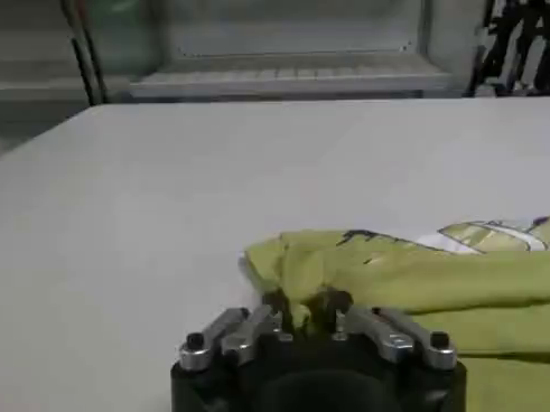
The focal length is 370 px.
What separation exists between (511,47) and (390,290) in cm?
118.4

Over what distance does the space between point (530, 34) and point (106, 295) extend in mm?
1230

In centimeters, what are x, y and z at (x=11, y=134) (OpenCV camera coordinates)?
(-108.8, -29.4, 154.6)

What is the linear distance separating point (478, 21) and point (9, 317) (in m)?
0.989

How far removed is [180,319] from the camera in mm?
225

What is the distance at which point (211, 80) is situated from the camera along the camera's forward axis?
1.061m

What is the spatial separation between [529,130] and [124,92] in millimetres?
1003

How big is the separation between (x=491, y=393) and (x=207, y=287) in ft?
0.553

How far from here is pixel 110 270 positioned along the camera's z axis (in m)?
0.267

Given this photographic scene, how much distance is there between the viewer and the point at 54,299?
24.4 cm

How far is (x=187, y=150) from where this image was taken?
0.454m

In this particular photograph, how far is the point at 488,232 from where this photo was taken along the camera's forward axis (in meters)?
0.261

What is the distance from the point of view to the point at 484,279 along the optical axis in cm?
22.1

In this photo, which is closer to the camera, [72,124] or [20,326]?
[20,326]

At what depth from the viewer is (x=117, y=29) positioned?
1.041 meters

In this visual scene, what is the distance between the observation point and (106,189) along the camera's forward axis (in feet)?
1.237

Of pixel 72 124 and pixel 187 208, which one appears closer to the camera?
pixel 187 208

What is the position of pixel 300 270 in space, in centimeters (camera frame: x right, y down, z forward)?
(1.6, 3.9, 22.5)

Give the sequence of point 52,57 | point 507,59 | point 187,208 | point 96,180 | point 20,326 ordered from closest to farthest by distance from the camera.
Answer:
point 20,326 < point 187,208 < point 96,180 < point 507,59 < point 52,57

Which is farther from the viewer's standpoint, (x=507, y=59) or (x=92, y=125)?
(x=507, y=59)

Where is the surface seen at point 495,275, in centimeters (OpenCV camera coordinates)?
(13.6, 4.3, 22.3)

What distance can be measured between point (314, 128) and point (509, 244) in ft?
0.986

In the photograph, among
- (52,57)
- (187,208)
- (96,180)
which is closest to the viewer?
(187,208)
